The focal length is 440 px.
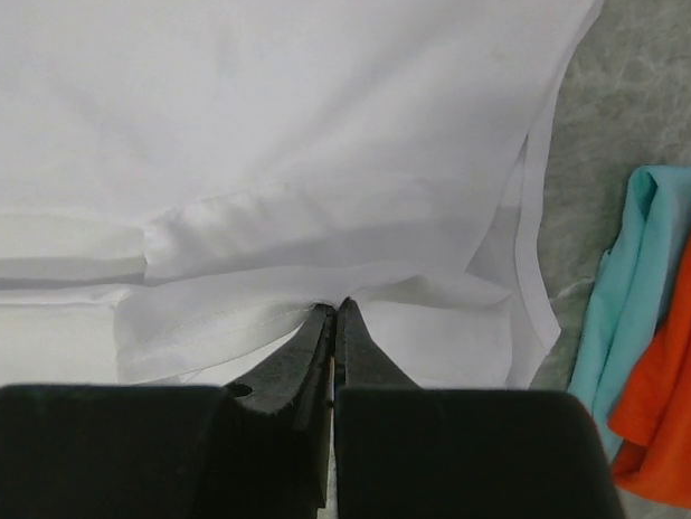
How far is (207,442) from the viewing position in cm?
3.2

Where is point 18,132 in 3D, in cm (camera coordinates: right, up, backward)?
(-16.0, 6.2, -21.4)

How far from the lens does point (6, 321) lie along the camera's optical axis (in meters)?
0.241

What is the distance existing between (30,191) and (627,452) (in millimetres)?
371

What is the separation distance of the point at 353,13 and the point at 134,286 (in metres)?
0.182

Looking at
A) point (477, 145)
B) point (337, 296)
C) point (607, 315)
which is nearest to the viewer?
point (337, 296)

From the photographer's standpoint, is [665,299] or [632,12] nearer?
[632,12]

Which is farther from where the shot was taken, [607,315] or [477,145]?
[607,315]

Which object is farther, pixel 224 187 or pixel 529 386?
pixel 529 386

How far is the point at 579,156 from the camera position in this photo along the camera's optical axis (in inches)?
9.56

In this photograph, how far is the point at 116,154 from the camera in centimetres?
22.1

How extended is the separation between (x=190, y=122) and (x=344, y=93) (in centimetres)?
7.9

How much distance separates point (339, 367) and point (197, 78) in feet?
0.592

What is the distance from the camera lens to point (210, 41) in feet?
0.690

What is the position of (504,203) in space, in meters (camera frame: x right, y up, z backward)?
(0.090, 0.032, -0.247)

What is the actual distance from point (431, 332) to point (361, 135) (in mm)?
113

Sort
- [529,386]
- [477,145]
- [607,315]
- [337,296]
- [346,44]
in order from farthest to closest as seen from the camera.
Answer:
1. [529,386]
2. [607,315]
3. [477,145]
4. [346,44]
5. [337,296]

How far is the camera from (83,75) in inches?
8.25

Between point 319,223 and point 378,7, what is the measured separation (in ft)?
0.366

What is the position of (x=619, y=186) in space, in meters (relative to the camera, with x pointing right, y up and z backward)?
(0.159, 0.043, -0.250)

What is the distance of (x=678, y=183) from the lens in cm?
23.4

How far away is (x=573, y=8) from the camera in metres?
0.220

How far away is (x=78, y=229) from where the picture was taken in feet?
0.755
